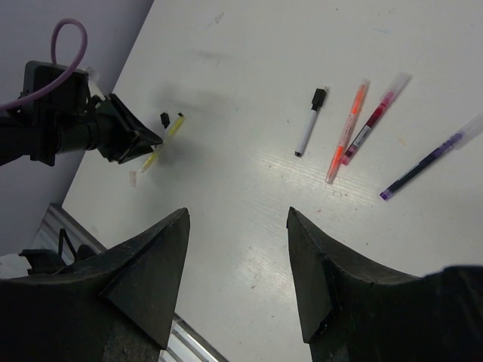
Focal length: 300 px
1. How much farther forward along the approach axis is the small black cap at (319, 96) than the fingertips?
29.1 cm
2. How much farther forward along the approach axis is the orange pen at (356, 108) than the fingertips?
25.5 cm
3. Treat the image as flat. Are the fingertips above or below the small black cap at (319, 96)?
below
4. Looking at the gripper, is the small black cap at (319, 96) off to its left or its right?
right
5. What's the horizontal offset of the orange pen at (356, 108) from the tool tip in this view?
right: 15.3 cm
